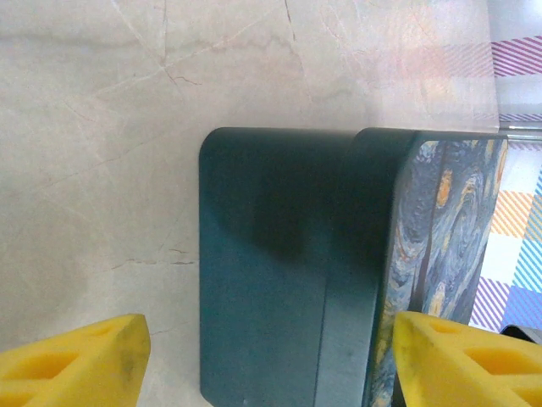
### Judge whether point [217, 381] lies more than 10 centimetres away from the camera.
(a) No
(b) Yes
(b) Yes

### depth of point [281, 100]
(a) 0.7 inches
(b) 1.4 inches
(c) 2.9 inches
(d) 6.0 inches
(d) 6.0 inches

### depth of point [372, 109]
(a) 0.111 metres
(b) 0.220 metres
(b) 0.220 metres

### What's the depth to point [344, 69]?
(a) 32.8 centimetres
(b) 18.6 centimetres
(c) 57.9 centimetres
(b) 18.6 centimetres

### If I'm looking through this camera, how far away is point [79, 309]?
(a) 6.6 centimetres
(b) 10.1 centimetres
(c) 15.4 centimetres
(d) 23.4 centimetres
(b) 10.1 centimetres

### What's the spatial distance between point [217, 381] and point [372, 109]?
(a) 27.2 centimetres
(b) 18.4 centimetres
(b) 18.4 centimetres

